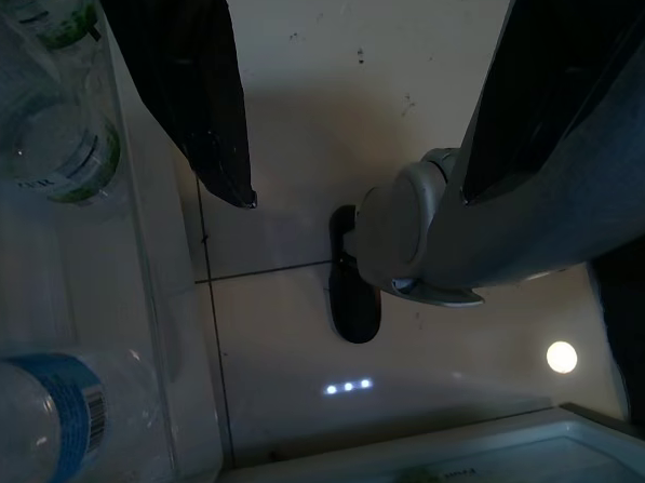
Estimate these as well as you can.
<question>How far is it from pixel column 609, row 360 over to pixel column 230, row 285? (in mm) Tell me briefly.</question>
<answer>~551 mm</answer>
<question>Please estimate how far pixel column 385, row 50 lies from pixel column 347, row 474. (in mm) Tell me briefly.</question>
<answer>Looks like 574 mm.</answer>
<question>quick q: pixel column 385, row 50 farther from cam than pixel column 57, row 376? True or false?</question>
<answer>true</answer>
